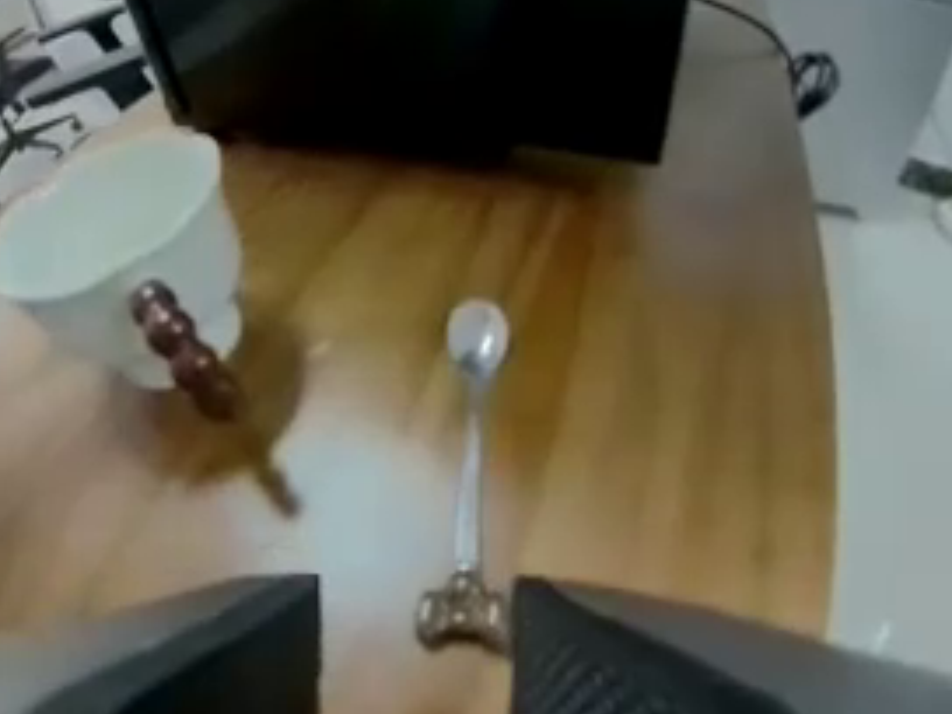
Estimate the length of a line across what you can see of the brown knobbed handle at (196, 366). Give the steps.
Actual span ≈ 5.3 cm
Opposite edges: (138, 287), (233, 417)
Span in the image = sqrt((233 - 138)^2 + (417 - 287)^2) = 161 px
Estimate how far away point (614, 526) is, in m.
0.167
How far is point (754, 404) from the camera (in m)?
0.188
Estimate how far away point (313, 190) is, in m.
0.326
